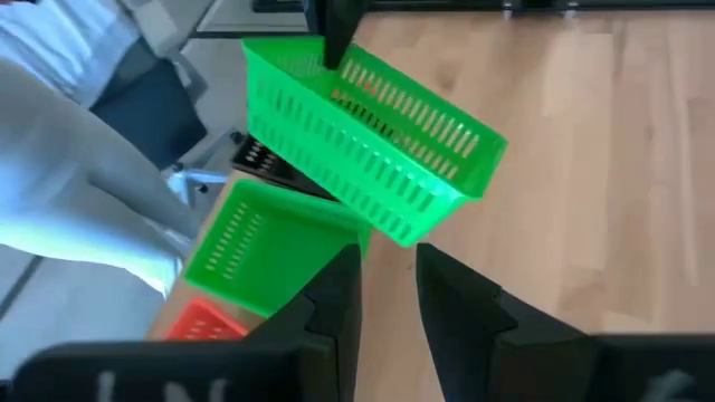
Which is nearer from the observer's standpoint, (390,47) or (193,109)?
(390,47)

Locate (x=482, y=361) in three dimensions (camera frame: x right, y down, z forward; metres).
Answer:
(0.022, 0.029, 0.064)

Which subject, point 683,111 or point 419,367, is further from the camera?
point 683,111

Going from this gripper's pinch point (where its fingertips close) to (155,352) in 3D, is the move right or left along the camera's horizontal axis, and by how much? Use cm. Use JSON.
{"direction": "left", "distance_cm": 2.9}

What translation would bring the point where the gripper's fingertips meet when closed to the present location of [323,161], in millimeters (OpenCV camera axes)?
(-29, -40, 93)

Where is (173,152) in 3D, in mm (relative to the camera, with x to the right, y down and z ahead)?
(-630, -164, 1227)

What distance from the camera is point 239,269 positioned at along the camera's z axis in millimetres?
379

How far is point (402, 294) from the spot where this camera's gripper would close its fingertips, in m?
0.40

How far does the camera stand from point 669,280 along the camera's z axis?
0.42 meters

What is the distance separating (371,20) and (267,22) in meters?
1.56

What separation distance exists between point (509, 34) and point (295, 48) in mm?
586

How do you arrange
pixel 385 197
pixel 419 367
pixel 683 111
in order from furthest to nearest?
pixel 683 111
pixel 419 367
pixel 385 197

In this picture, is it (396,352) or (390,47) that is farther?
(390,47)

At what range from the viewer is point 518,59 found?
633mm

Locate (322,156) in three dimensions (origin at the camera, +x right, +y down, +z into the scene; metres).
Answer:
(-0.019, -0.024, 0.201)

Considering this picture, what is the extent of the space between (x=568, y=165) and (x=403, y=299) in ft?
1.01

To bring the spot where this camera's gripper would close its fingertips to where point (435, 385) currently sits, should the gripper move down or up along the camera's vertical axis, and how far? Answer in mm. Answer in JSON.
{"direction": "down", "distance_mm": 205}

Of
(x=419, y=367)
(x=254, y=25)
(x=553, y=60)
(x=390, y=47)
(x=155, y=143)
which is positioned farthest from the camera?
(x=254, y=25)

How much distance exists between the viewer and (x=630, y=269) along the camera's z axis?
43.7cm

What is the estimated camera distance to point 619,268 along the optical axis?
0.44 m

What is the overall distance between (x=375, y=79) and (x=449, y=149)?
77mm

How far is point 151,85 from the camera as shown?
3.965ft

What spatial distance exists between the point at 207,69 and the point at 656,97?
81.06 inches

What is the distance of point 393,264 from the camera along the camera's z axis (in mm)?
510

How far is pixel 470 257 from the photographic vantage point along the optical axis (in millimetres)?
491

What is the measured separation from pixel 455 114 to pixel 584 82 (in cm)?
45.7

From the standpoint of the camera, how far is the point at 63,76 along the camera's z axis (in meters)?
1.13
